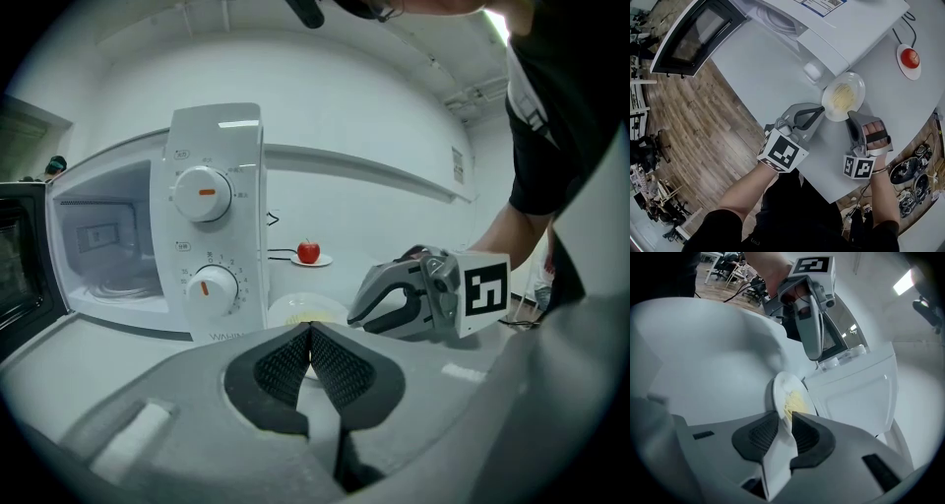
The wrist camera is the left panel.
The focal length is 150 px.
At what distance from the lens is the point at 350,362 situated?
60 mm

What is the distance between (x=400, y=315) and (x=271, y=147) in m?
1.336

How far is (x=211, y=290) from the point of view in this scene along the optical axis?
10.1cm

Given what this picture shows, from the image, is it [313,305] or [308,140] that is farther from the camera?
[308,140]

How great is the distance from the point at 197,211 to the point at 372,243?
164.4cm

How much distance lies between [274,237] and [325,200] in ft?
1.886

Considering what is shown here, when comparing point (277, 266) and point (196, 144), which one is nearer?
point (196, 144)

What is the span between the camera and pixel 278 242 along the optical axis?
129.8 centimetres

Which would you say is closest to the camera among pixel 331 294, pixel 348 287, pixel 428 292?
pixel 428 292

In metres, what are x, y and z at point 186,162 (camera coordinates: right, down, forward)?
(-0.097, -0.068, 0.084)

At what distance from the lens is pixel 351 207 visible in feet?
4.638

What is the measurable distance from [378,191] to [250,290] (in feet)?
5.459

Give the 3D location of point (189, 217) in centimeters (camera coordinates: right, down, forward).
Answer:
(-8.7, -2.2, 8.6)

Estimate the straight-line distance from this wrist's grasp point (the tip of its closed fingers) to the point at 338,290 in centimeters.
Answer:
24.0

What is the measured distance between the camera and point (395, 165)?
4.285ft

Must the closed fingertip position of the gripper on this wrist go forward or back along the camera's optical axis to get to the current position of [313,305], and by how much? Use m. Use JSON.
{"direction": "forward", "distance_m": 0.140}

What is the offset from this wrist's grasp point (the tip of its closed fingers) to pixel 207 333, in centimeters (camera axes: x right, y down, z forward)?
(-11.4, 3.2, 1.0)

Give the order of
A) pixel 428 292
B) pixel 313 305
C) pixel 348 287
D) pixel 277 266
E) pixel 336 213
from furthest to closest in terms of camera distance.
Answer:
1. pixel 336 213
2. pixel 277 266
3. pixel 348 287
4. pixel 313 305
5. pixel 428 292

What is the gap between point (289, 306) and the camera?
0.242 metres

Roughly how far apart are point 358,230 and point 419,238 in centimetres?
101.9

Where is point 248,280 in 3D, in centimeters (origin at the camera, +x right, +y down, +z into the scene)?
(-5.6, 2.7, 12.4)

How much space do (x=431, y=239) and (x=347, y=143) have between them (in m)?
1.784

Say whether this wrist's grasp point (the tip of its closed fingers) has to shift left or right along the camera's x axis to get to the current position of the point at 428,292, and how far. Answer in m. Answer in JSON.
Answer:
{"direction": "right", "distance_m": 0.130}

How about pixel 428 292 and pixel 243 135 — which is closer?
pixel 243 135

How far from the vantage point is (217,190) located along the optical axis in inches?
3.63

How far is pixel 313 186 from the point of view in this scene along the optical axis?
127.3cm

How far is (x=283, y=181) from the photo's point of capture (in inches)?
47.04
